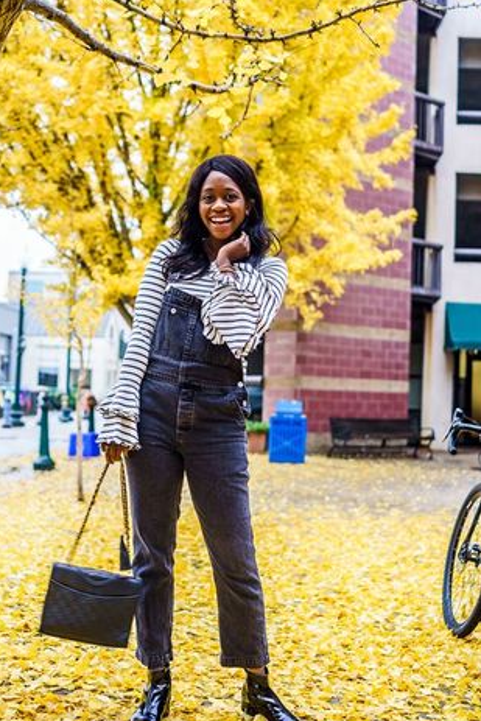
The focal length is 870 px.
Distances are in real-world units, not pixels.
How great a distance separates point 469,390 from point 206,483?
19675 millimetres

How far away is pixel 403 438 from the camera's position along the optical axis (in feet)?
60.8

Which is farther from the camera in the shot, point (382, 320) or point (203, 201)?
point (382, 320)

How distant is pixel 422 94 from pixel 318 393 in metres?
7.83

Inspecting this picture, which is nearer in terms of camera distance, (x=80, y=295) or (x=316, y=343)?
(x=80, y=295)

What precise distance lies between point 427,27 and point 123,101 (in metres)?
14.0

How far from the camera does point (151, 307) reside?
352 centimetres

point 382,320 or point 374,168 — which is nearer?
point 374,168

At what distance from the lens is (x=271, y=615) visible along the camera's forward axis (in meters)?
5.38

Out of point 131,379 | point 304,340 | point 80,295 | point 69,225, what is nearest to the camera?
point 131,379

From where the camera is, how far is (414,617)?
5.44 m

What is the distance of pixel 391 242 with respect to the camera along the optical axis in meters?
19.6

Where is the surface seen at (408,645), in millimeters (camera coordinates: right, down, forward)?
(918, 1552, 4845)

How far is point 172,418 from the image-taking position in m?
3.39

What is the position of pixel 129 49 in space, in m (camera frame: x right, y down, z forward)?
(-1.12, -3.15, 8.72)

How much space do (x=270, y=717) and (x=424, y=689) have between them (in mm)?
964

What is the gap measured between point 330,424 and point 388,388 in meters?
2.16

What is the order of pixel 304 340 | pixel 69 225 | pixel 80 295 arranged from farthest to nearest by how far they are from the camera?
pixel 304 340
pixel 80 295
pixel 69 225

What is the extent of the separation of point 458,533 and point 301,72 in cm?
640

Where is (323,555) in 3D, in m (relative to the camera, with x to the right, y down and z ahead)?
(0.70, 1.64, 7.46)

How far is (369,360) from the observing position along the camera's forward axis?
63.8ft

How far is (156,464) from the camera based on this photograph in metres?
3.40

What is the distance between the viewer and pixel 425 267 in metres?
20.9
